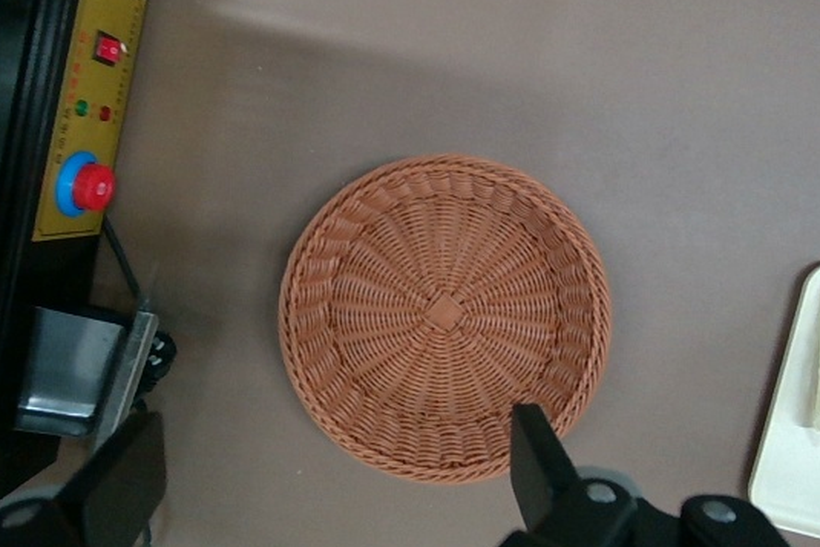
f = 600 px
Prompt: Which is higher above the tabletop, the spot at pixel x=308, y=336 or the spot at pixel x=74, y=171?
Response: the spot at pixel x=74, y=171

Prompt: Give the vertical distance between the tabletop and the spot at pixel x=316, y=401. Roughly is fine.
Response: 51 mm

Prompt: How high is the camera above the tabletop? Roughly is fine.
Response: 579 mm

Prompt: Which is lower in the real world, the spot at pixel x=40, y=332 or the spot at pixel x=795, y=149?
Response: the spot at pixel x=795, y=149

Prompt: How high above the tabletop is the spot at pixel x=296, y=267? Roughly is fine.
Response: 55 mm

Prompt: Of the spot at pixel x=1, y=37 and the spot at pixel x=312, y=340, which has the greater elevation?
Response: the spot at pixel x=1, y=37

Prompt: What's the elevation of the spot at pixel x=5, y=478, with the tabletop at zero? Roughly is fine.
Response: 73 mm

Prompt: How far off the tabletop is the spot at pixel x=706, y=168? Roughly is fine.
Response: 0 mm

